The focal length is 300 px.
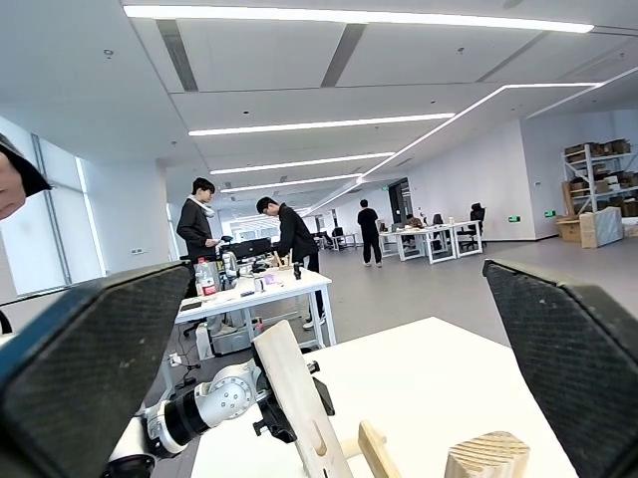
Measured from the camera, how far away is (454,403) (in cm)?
55.2

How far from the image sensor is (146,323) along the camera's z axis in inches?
2.90

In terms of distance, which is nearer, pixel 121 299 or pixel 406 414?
pixel 121 299

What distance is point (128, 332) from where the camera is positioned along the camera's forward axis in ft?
0.219

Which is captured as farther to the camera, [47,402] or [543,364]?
[543,364]

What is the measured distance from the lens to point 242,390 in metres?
0.396

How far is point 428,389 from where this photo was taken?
612 mm

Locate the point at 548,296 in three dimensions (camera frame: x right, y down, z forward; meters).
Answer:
(0.048, 0.010, 0.068)

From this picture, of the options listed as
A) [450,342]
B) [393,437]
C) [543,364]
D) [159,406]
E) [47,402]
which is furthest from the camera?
[450,342]

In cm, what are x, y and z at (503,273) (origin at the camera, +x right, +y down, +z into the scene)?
(4.8, 0.6, 8.6)

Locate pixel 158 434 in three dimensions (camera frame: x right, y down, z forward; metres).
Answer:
(-0.210, 0.219, 0.364)

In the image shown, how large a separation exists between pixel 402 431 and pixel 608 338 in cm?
54.1

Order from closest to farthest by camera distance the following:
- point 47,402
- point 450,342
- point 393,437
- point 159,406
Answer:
point 47,402, point 159,406, point 393,437, point 450,342

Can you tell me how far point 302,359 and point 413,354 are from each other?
557 mm

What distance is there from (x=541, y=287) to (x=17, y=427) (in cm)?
10.0

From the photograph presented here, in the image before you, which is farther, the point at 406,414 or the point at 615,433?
the point at 406,414

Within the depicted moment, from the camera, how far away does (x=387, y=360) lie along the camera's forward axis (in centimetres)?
76.9

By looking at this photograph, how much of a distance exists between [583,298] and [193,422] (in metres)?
0.436

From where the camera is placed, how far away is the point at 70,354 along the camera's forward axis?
0.052 meters

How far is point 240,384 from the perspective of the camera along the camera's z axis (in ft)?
1.299

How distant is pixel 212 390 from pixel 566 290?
16.77 inches

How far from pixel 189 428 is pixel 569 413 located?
16.77 inches

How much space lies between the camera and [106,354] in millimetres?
60
